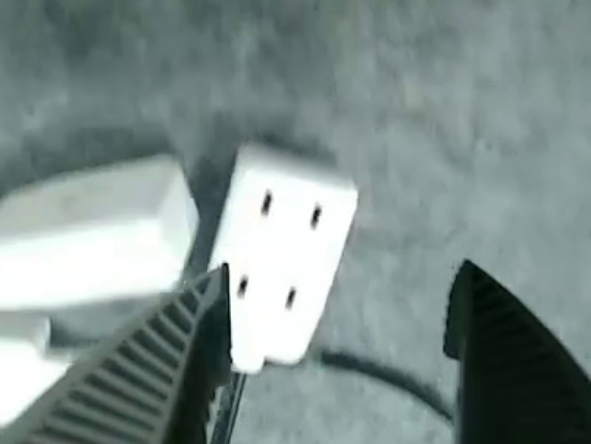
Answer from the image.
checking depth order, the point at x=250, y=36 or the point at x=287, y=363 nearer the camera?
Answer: The point at x=250, y=36.
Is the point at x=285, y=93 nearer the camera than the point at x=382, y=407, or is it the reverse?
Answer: The point at x=285, y=93.
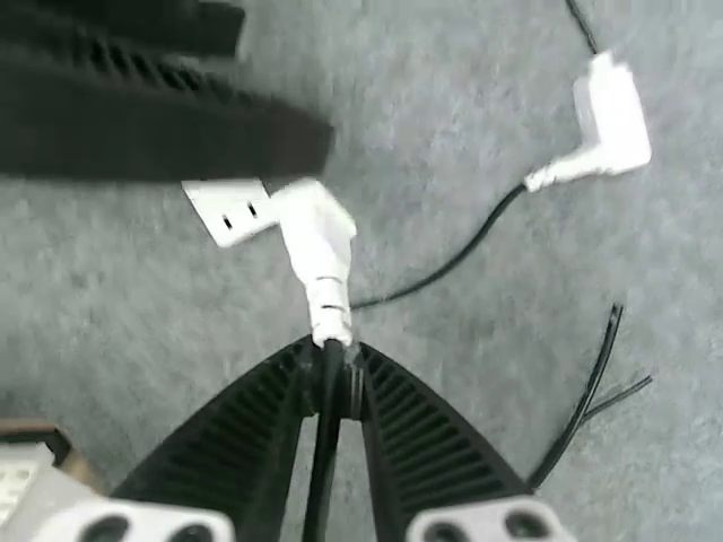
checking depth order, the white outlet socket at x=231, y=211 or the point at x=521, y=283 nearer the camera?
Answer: The white outlet socket at x=231, y=211.
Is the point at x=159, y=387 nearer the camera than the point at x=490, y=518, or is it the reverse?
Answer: The point at x=490, y=518.
